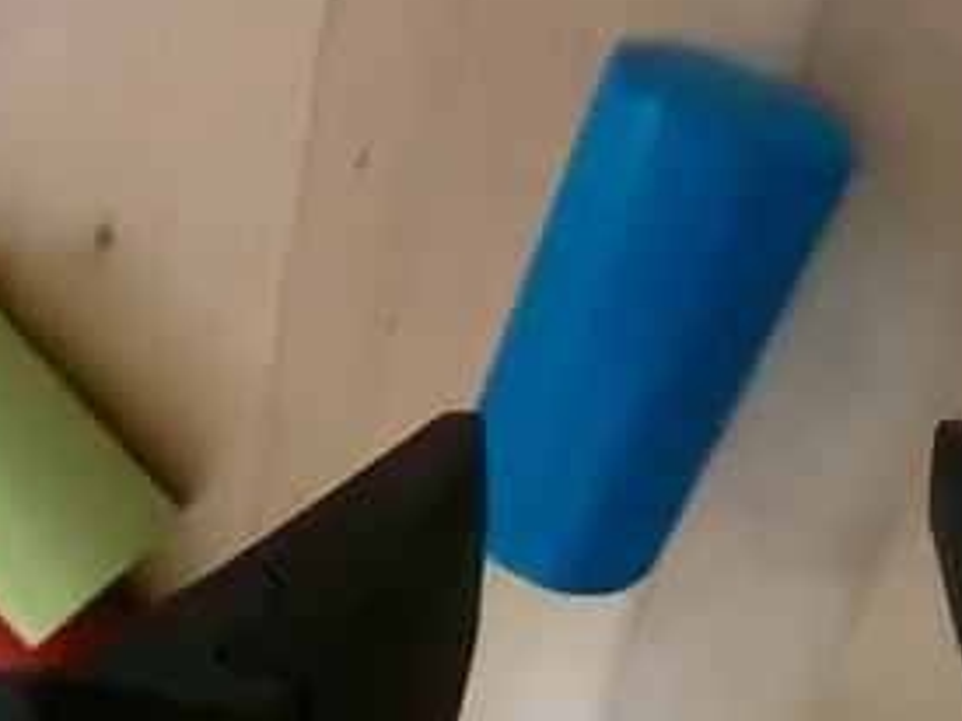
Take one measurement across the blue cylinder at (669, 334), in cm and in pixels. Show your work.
Actual size ≈ 2.8 cm
Edge pixels: (526, 277), (753, 368)
Size in the image = √((753 − 526)² + (368 − 277)²) = 245 px
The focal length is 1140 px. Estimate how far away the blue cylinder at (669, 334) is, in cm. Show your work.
Depth = focal length × actual size / size in the image = 1140 × 2.8 / 245 = 13.0 cm
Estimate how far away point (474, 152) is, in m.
0.152
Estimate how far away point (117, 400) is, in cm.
18.7
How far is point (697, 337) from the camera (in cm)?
12.5
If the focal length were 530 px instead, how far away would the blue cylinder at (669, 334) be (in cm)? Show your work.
Depth = focal length × actual size / size in the image = 530 × 2.8 / 245 = 6.1 cm
